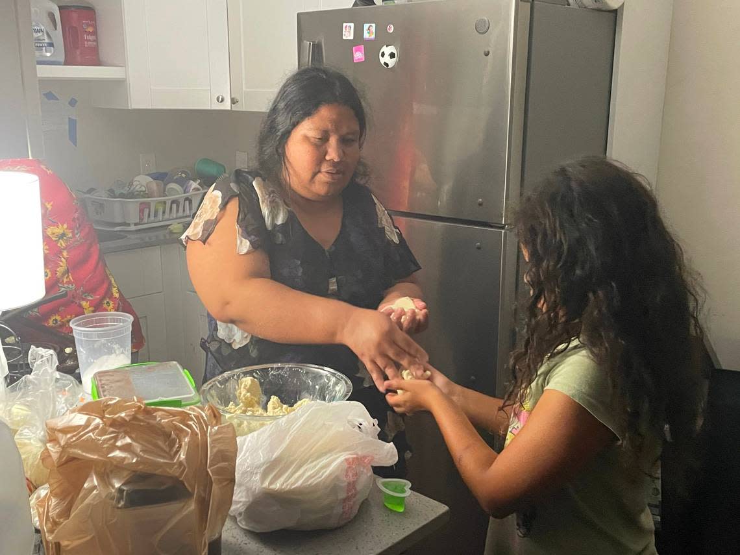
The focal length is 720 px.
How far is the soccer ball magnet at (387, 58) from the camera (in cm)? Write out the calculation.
Opposite edges: (388, 45), (388, 68)
True span ~ 5.3 cm
Span in pixels = 68 - 45 = 23 px
Depth = focal length * true span / span in pixels = 720 * 5.3 / 23 = 165.9 cm
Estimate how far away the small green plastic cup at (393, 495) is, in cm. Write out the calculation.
Opposite edges: (376, 484), (411, 484)
True span ~ 4.1 cm
Span in pixels = 411 - 376 = 35 px
Depth = focal length * true span / span in pixels = 720 * 4.1 / 35 = 84.3 cm
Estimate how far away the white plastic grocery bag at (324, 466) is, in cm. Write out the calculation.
Opposite edges: (236, 461), (397, 461)
True span ~ 17.4 cm
Span in pixels = 397 - 236 = 161 px
Depth = focal length * true span / span in pixels = 720 * 17.4 / 161 = 77.8 cm
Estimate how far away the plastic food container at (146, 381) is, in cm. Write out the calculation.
Opposite edges: (91, 384), (194, 384)
True span ~ 12.8 cm
Span in pixels = 194 - 91 = 103 px
Depth = focal length * true span / span in pixels = 720 * 12.8 / 103 = 89.5 cm
